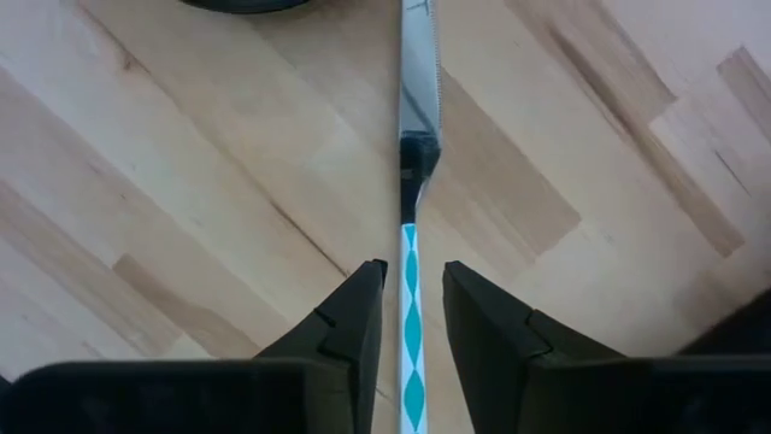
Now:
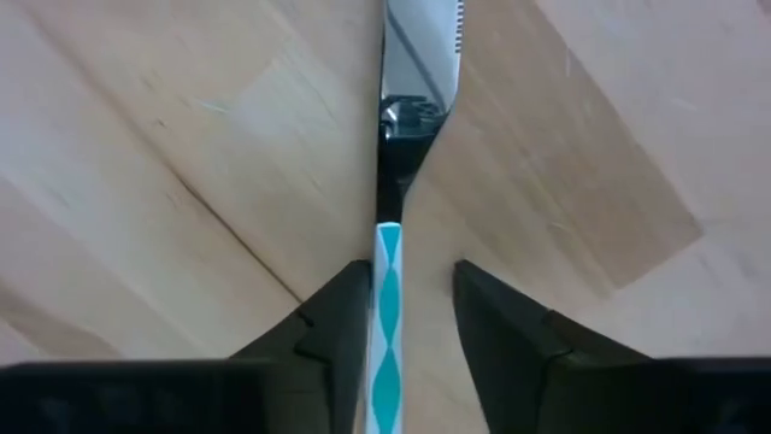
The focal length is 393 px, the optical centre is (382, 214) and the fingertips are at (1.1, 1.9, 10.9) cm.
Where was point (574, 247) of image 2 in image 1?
[509, 232]
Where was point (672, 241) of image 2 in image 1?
[565, 225]
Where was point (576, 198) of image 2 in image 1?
[508, 203]
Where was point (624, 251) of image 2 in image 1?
[538, 232]
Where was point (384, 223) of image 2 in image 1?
[406, 224]
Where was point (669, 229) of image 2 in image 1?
[562, 217]
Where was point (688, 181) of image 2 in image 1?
[568, 190]
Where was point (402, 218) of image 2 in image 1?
[416, 220]
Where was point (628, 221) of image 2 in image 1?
[538, 214]
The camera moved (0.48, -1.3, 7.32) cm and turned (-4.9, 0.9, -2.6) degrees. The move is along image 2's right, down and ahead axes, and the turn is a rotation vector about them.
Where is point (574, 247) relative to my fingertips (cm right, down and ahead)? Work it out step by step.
Same point in image 1: (509, 232)
Lens distortion: small
With the camera's turn undone = (509, 232) rotated by (4.9, -0.9, 2.6) degrees = (502, 204)
Shift in x = 502 - 574 = -72 px
Pixels from centre = 502 - 382 = 120 px
Depth = (focal length · move right - pixels from centre · move ahead) / shift = (393 · 0.48 - 120 · 7.32) / (-72) = (188.64 - 878.4) / (-72) = -689.76 / (-72) = 9.6 cm
Right of the camera = (x - centre x) · depth / focal length = (574 - 382) · 9.6 / 393 = 4.7 cm
Down from the camera = (y - centre y) · depth / focal length = (247 - 214) · 9.6 / 393 = 0.8 cm
From the fingertips = (right, down, depth) - fingertips = (4.7, 0.8, 9.6) - (1.1, 1.9, 10.9) = (3.6, -1.1, -1.3) cm
Would the fingertips close on that exact spot? maybe
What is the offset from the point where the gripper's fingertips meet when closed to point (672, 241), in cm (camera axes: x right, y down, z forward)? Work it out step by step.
Same point in image 1: (565, 225)
Lens distortion: small
With the camera's turn undone = (565, 225) rotated by (4.9, -0.9, 2.6) degrees = (558, 200)
Shift in x = 558 - 672 = -114 px
Pixels from centre = 558 - 382 = 176 px
Depth = (focal length · move right - pixels from centre · move ahead) / shift = (393 · 0.48 - 176 · 7.32) / (-114) = (188.64 - 1288.32) / (-114) = -1099.68 / (-114) = 9.6 cm
Right of the camera = (x - centre x) · depth / focal length = (672 - 382) · 9.6 / 393 = 7.1 cm
Down from the camera = (y - centre y) · depth / focal length = (241 - 214) · 9.6 / 393 = 0.7 cm
From the fingertips = (right, down, depth) - fingertips = (7.1, 0.7, 9.6) - (1.1, 1.9, 10.9) = (6.0, -1.2, -1.3) cm
Would the fingertips close on that exact spot? no
